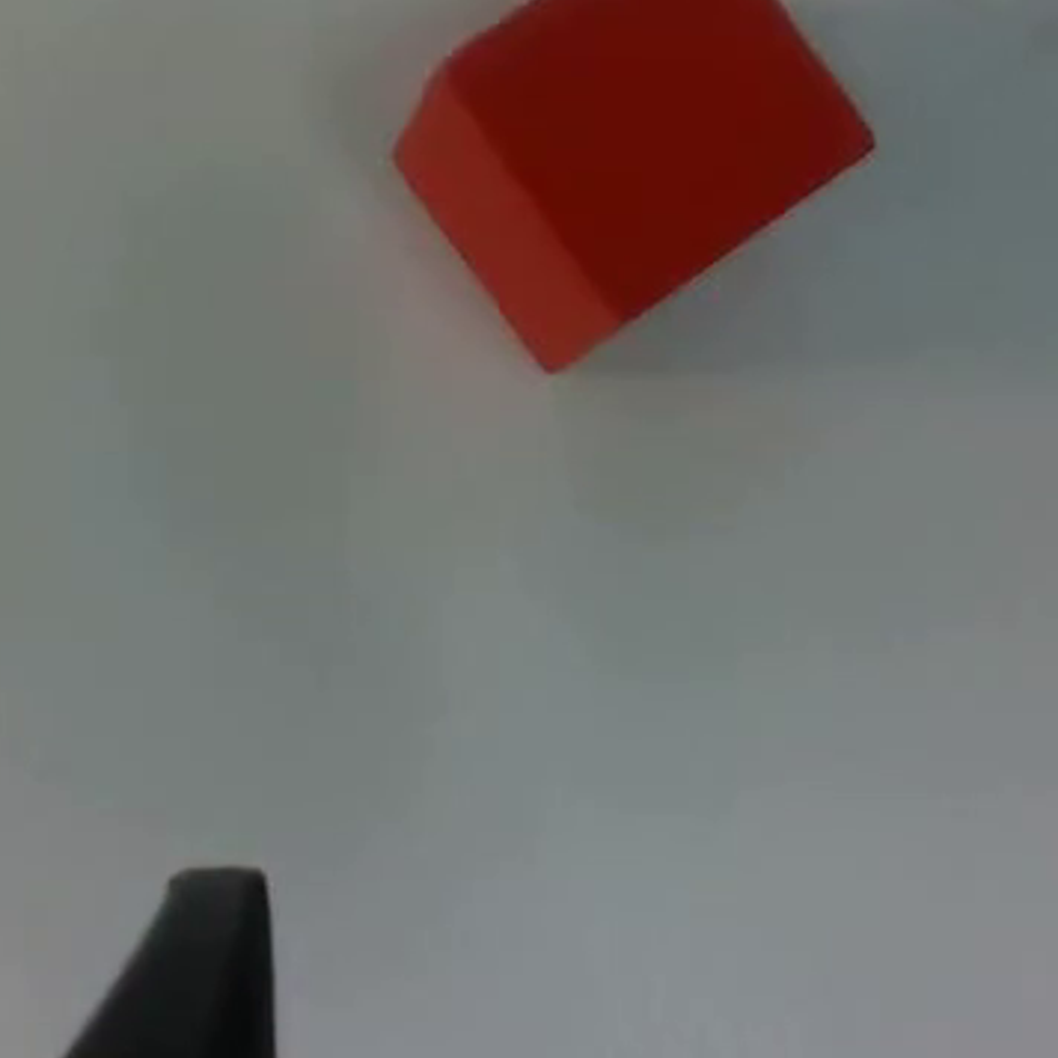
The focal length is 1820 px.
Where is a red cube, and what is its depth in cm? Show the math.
Location: (649, 111)
Edges: (459, 247), (786, 15)
Size in pixels = sqrt((786 - 459)^2 + (247 - 15)^2) = 401 px
True size ≈ 6.4 cm
Depth = focal length * true size / size in pixels = 1820 * 6.4 / 401 = 29.0 cm
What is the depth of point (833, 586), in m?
0.319
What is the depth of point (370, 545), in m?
0.311
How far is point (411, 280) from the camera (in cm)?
31.7
